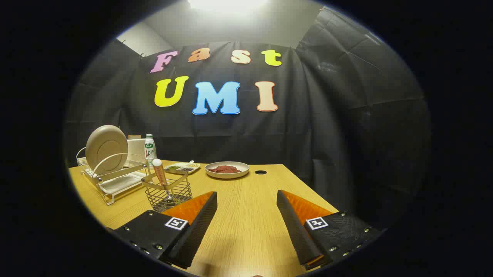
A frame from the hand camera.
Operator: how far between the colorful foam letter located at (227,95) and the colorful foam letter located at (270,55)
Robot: Approx. 25.9 inches.
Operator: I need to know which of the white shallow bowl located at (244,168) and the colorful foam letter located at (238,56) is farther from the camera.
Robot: The colorful foam letter.
